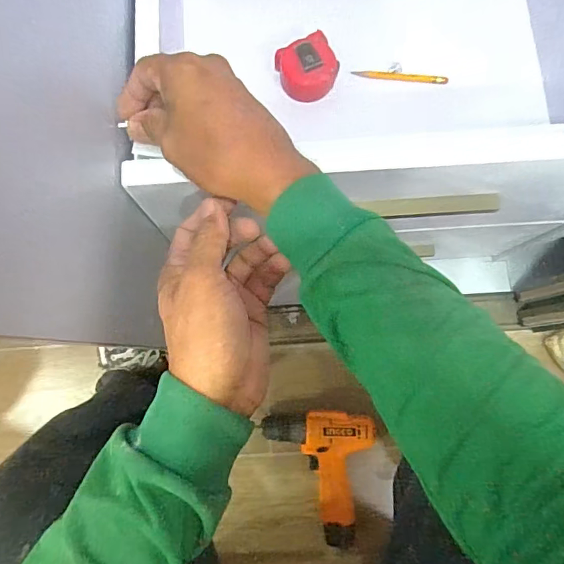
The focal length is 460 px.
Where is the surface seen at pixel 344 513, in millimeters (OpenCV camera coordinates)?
(98, 364, 745)

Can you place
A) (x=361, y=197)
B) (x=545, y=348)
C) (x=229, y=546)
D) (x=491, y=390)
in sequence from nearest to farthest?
1. (x=491, y=390)
2. (x=361, y=197)
3. (x=229, y=546)
4. (x=545, y=348)

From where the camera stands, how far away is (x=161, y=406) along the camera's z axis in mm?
273

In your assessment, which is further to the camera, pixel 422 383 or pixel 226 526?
pixel 226 526

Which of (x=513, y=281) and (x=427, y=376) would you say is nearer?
(x=427, y=376)

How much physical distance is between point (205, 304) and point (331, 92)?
35.4 cm

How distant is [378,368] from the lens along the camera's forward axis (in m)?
0.28

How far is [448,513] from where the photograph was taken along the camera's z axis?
0.28 metres

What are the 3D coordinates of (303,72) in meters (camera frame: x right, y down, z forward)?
(0.023, -0.228, 0.495)

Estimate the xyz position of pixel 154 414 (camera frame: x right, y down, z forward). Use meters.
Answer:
(-0.076, 0.078, 0.274)

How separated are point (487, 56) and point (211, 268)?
1.494 feet

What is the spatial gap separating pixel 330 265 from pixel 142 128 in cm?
19.0

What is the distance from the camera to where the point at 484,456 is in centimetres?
25.3

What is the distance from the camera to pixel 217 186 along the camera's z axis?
0.30 metres

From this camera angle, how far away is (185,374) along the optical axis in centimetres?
27.2

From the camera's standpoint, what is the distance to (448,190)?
42.6cm

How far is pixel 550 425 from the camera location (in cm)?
23.8

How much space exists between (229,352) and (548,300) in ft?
1.87

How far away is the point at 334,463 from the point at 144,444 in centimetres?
55.2

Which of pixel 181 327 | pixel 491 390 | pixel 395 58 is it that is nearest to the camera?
pixel 491 390

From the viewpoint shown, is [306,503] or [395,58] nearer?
[395,58]

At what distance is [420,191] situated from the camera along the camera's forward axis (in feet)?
1.41
